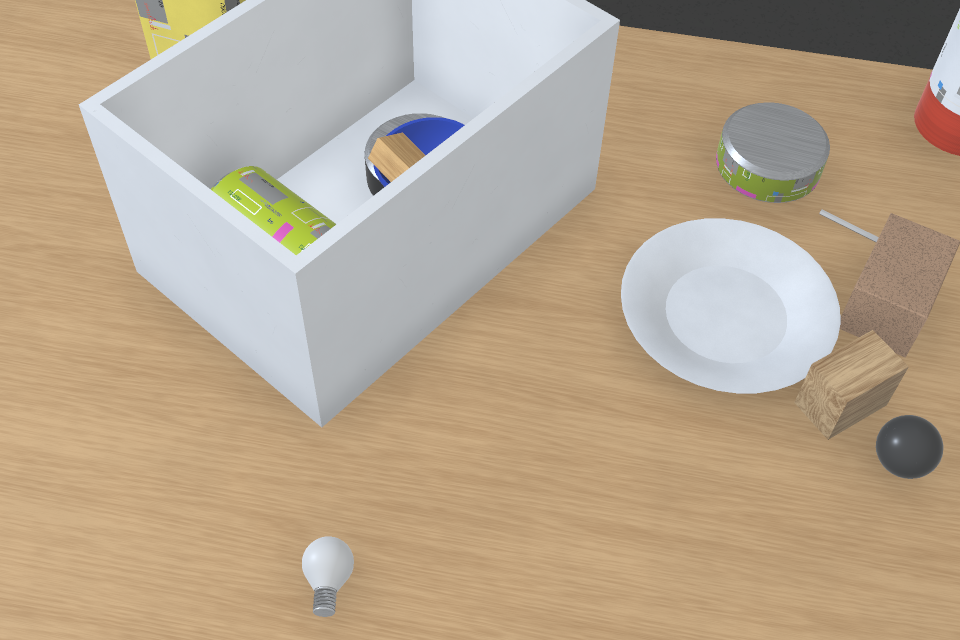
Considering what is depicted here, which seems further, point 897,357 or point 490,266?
point 490,266

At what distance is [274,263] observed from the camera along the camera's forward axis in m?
0.674

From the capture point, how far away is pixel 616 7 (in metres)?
2.322

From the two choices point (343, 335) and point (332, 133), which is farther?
point (332, 133)

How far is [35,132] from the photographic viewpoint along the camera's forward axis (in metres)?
0.958

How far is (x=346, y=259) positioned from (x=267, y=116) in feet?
0.745

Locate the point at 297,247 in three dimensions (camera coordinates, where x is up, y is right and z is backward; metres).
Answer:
(0.050, -0.126, -0.804)

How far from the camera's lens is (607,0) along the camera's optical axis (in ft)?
7.656

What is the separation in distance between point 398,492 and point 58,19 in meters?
0.567

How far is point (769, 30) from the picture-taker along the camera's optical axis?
7.515 ft

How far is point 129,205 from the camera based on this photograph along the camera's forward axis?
79.1 cm

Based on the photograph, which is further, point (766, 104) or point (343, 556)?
point (766, 104)

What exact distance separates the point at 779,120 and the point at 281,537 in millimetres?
508

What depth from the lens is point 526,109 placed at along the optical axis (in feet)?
2.512

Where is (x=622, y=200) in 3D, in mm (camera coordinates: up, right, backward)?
(95, 113, -928)

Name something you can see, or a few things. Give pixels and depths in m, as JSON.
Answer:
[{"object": "block", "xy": [394, 155], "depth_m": 0.842}]

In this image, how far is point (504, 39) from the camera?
2.891 feet

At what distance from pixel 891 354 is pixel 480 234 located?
29.1 cm
